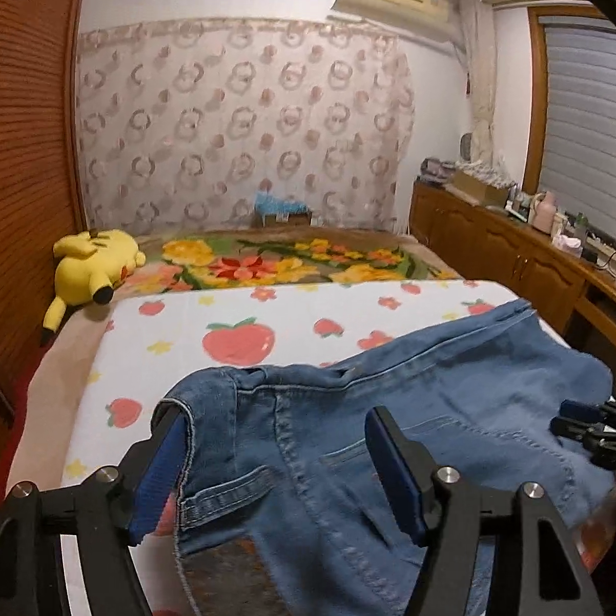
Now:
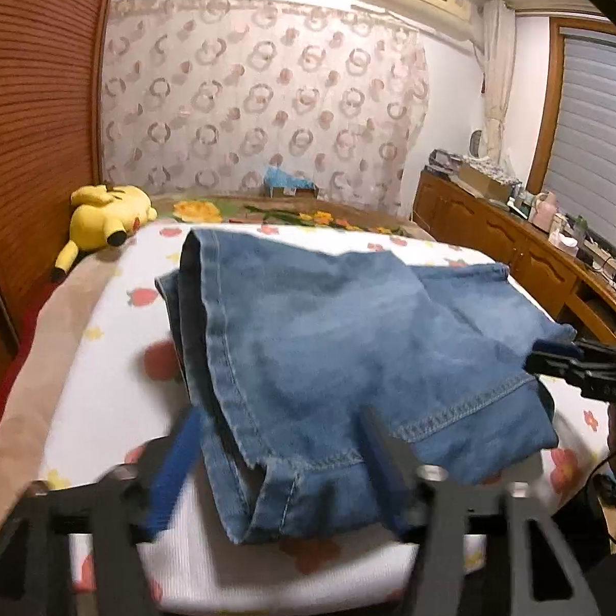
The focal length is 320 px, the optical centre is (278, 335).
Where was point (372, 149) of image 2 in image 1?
[362, 165]
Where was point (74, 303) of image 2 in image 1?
[65, 374]
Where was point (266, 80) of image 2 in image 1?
[247, 103]
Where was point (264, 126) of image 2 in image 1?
[250, 151]
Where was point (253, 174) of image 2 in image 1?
[244, 202]
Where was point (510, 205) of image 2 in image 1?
[508, 209]
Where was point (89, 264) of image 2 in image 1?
[78, 322]
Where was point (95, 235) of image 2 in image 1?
[81, 291]
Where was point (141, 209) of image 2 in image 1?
[128, 256]
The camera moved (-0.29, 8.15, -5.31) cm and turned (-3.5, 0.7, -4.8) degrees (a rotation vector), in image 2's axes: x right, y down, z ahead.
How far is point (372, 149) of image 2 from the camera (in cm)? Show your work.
In image 1: (362, 165)
Lens distortion: too large to triangulate
Depth by eye ≈ 205.8 cm
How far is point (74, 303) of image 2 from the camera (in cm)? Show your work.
In image 1: (65, 374)
Lens distortion: too large to triangulate
Depth by eye ≈ 63.7 cm
